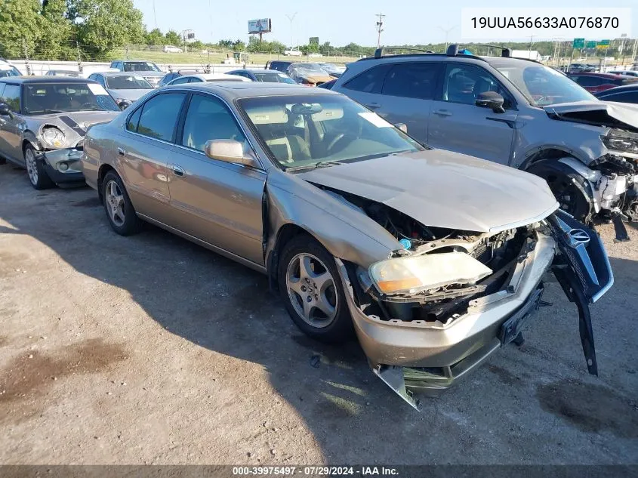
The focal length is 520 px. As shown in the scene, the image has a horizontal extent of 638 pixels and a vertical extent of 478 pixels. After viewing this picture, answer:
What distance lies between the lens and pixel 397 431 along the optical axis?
8.99 ft

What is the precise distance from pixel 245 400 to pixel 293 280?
0.90 meters

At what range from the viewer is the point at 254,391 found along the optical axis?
3.07 m

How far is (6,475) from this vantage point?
2465mm

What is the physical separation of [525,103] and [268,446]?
16.1ft

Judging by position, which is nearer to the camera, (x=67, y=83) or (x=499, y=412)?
(x=499, y=412)

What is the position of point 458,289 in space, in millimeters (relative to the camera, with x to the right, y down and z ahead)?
(764, 277, 2822)

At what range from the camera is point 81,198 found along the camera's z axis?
293 inches

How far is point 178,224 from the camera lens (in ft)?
15.4

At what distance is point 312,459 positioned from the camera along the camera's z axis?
2.56 meters

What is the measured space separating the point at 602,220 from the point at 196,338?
4752 millimetres

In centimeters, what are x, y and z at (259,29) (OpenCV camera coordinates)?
(-900, -3167, 7788)

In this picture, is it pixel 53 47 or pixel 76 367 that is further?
pixel 53 47

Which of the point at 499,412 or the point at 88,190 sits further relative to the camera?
the point at 88,190

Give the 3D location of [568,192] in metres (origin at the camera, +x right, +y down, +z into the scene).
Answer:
(2.62, -0.48, 5.41)

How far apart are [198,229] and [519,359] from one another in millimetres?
2728

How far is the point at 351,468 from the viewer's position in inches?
98.7

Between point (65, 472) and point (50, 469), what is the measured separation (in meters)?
0.09

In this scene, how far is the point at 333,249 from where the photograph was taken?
3.07m

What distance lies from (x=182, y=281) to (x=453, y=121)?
12.8 ft

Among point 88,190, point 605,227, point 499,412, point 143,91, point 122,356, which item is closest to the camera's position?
point 499,412

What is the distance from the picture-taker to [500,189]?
3254 mm

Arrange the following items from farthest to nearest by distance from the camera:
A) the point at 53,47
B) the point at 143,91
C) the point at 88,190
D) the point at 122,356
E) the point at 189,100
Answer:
1. the point at 53,47
2. the point at 143,91
3. the point at 88,190
4. the point at 189,100
5. the point at 122,356
